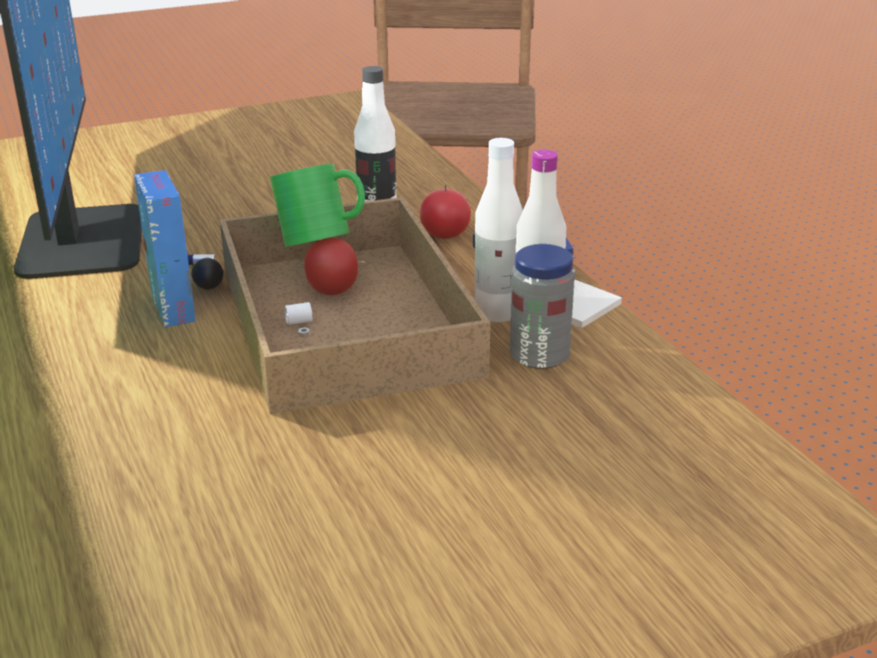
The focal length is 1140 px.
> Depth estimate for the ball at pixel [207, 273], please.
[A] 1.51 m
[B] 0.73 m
[A] 1.51 m
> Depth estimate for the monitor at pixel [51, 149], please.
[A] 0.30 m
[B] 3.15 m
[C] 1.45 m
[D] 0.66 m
[C] 1.45 m
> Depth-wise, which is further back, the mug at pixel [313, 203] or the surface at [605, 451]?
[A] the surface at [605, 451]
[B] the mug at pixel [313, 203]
[B] the mug at pixel [313, 203]
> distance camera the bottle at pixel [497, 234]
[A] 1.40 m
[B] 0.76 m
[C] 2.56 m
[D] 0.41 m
[A] 1.40 m
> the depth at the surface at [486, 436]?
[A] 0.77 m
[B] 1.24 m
[B] 1.24 m
